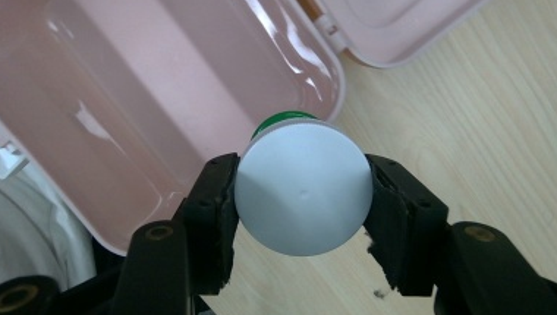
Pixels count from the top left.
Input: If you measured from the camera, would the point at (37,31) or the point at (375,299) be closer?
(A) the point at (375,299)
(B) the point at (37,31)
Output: (B) the point at (37,31)
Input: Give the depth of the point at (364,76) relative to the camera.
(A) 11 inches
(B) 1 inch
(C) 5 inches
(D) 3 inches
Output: (A) 11 inches
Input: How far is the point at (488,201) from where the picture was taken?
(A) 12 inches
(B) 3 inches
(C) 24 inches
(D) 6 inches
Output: (A) 12 inches
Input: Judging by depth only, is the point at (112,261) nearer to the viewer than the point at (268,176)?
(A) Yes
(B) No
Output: (B) No
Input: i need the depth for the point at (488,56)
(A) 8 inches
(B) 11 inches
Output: (B) 11 inches
